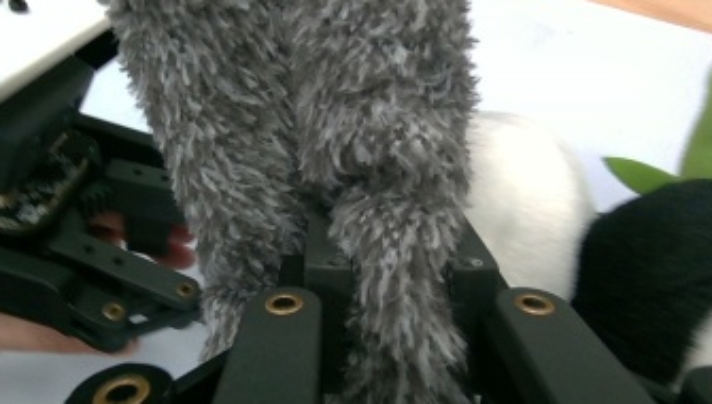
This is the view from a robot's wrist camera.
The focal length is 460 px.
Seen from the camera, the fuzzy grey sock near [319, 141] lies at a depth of 3.4 in.
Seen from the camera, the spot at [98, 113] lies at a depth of 15.2 in.
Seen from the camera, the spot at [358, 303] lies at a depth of 3.0 in.
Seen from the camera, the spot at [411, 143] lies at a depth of 3.1 in.
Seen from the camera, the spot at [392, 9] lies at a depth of 3.2 in.
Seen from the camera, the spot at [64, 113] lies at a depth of 5.5 in.
